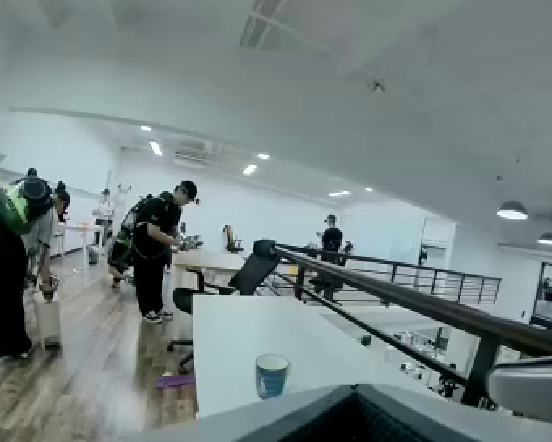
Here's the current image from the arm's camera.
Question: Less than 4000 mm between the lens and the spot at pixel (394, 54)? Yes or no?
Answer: Yes.

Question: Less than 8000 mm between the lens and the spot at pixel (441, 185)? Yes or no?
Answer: Yes.

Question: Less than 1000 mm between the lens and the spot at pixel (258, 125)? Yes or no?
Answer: No.

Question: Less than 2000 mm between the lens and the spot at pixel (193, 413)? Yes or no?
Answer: Yes.

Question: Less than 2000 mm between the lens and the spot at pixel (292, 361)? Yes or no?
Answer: Yes.

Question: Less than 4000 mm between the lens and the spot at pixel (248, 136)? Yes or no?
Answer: Yes.

